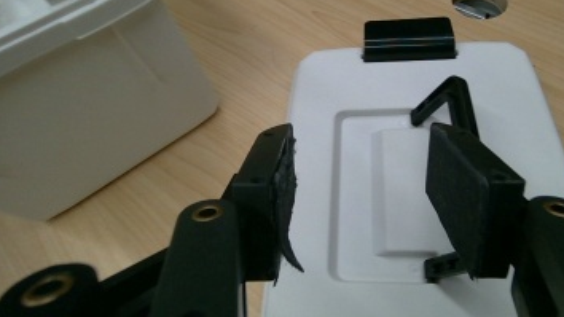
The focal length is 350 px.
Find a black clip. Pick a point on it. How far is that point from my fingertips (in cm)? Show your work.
Where the fingertips would meet: pixel (359, 145), depth ≈ 11.2 cm
Black clip: pixel (408, 37), depth ≈ 25.4 cm
Ahead = object depth − fingertip depth = 25.4 − 11.2 = 14.2 cm
Right of the fingertips ≈ 4.7 cm
Down from the fingertips ≈ -7.1 cm
Distance = √(ahead² + right² + down²) = √(14.2² + 4.7² + (-7.1)²) = 16.6 cm
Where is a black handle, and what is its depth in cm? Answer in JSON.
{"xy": [456, 96], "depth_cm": 19.0}
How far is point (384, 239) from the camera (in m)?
0.192
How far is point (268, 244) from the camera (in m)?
0.075
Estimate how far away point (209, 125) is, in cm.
28.2
